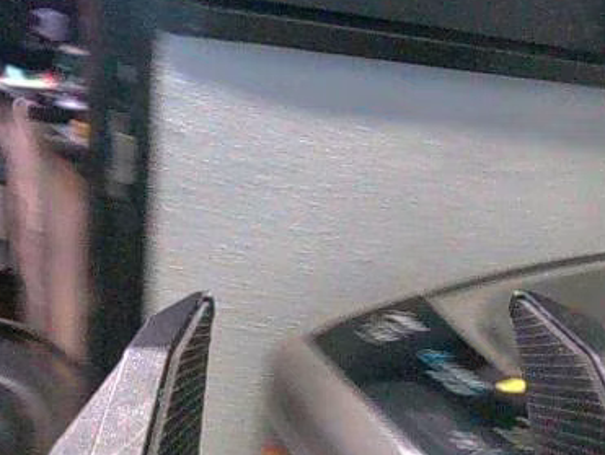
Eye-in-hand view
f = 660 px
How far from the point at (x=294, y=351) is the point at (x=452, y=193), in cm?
about 27.4 cm
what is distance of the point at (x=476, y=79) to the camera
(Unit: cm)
about 63.0 cm
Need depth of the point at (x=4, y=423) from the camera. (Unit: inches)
about 33.6 in
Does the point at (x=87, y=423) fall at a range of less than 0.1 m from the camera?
yes
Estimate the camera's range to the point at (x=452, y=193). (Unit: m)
about 0.648 m
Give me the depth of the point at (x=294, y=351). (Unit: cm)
about 45.5 cm
